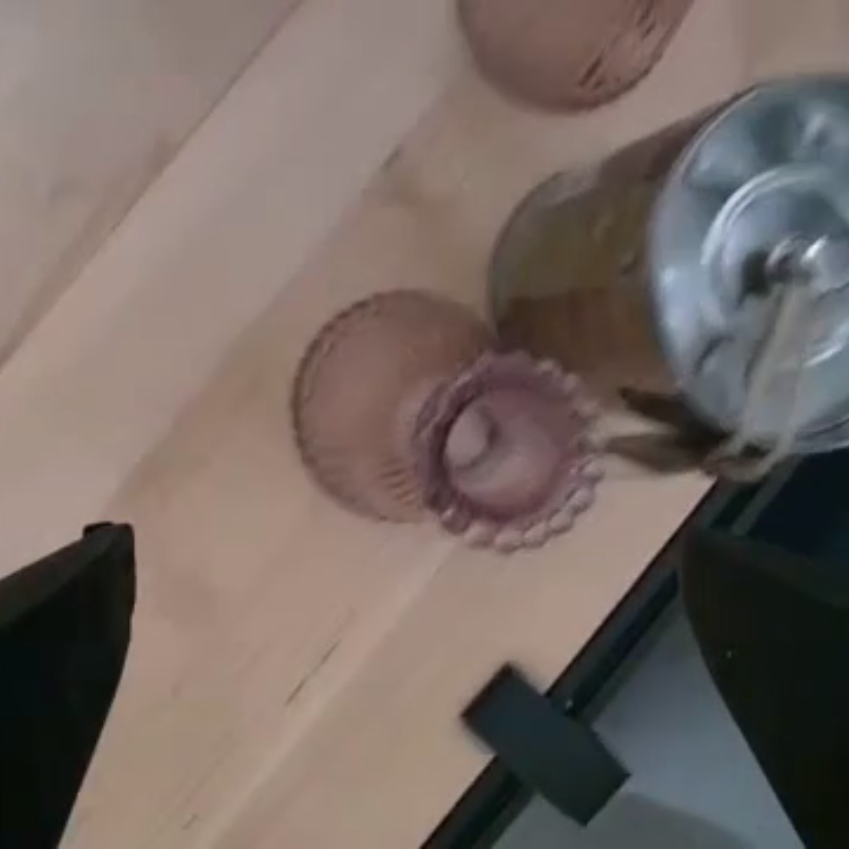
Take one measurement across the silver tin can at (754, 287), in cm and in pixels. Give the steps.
Actual size ≈ 7.5 cm
Opposite edges: (681, 122), (827, 450)
Size in pixels = √((827 − 681)² + (450 − 122)²) = 359 px
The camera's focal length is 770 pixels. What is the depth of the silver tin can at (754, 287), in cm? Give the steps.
Distance from the camera = focal length × actual size / size in pixels = 770 × 7.5 / 359 = 16.1 cm
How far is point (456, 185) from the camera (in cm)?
23.0
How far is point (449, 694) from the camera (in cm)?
25.2
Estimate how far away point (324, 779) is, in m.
0.248
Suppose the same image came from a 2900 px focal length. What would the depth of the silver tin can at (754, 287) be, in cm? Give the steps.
Distance from the camera = focal length × actual size / size in pixels = 2900 × 7.5 / 359 = 60.6 cm
